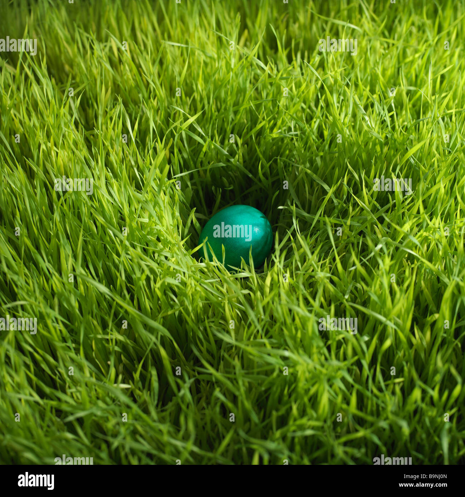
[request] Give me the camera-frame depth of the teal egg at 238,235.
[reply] 50.2 cm.
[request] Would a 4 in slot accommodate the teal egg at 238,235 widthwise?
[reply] Yep.
